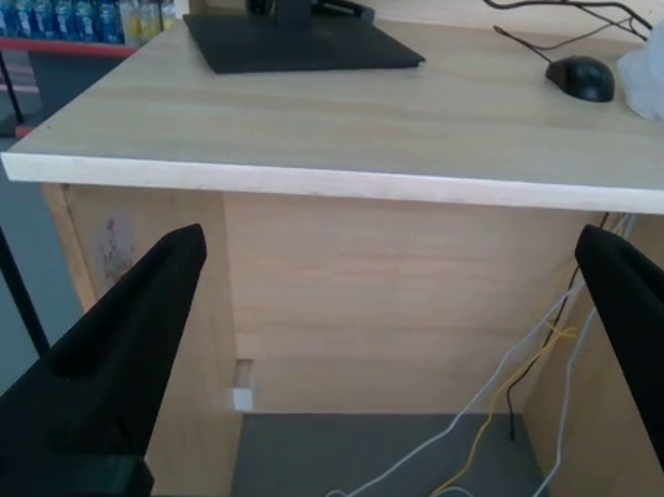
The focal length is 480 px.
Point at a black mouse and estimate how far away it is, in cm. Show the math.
Position in the image: (579, 73)
Edges: (547, 68), (613, 85)
Size in pixels = √((613 − 547)² + (85 − 68)²) = 68 px
Physical size ≈ 7.1 cm
Distance from the camera = focal length × physical size ÷ size in pixels = 480 × 7.1 ÷ 68 = 50.1 cm
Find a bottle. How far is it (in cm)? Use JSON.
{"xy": [111, 28], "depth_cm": 156.5}
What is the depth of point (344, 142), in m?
0.332
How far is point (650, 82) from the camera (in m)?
0.432
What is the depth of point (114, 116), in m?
0.335
